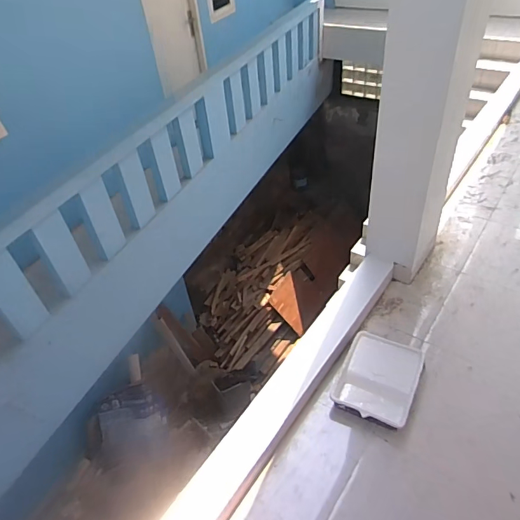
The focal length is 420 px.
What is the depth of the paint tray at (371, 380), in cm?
164.6
